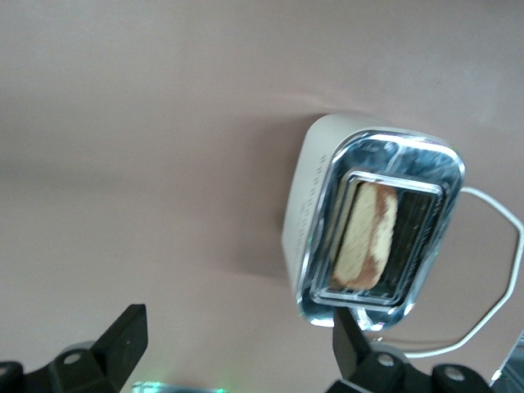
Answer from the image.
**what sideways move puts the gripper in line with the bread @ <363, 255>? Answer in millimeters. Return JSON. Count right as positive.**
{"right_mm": 110}

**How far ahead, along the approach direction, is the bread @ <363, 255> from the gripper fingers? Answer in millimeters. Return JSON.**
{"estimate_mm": 148}

